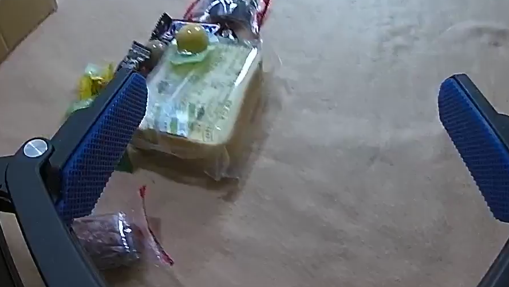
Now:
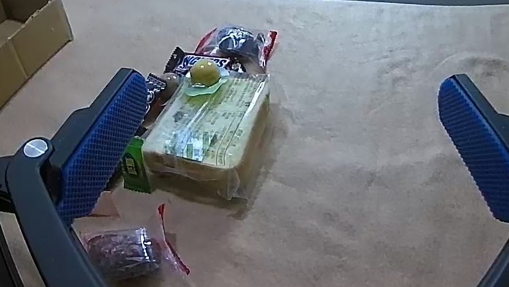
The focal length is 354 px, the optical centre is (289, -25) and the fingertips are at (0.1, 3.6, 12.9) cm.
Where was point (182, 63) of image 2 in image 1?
[169, 30]
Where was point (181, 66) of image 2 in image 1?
[168, 33]
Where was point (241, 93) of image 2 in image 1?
[231, 61]
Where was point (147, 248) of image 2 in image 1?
[127, 236]
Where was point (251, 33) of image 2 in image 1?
out of view
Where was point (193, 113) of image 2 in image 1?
[178, 82]
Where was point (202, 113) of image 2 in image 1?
[188, 83]
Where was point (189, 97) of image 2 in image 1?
[174, 65]
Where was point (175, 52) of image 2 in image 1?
[162, 18]
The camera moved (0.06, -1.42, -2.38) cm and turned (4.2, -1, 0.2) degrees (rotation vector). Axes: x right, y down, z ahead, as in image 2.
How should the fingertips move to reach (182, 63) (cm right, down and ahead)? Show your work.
Match in image 1: (169, 30)
Lens distortion: small
With the camera's turn undone = (169, 30) rotated by (-4.2, 1, -0.2) degrees = (174, 57)
Shift in x = 174 - 182 = -8 px, too small to triangulate
Depth by eye ~ 34.3 cm
Right of the camera ~ -11.0 cm
Down from the camera ~ 9.0 cm
Offset = (right, down, depth) - fingertips = (-11.0, 9.0, 34.3) - (0.1, 3.6, 12.9) = (-11.1, 5.4, 21.4) cm
If I closed now, would that point be between the fingertips? no
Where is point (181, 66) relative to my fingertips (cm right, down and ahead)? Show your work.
Match in image 1: (168, 33)
Lens distortion: small
With the camera's turn undone = (168, 33) rotated by (-4.2, 1, -0.2) degrees = (173, 60)
Shift in x = 173 - 181 = -8 px, too small to triangulate
Depth by eye ~ 33.9 cm
Right of the camera ~ -11.0 cm
Down from the camera ~ 9.2 cm
Offset = (right, down, depth) - fingertips = (-11.0, 9.2, 33.9) - (0.1, 3.6, 12.9) = (-11.1, 5.6, 21.0) cm
If I closed now, would that point be between the fingertips? no
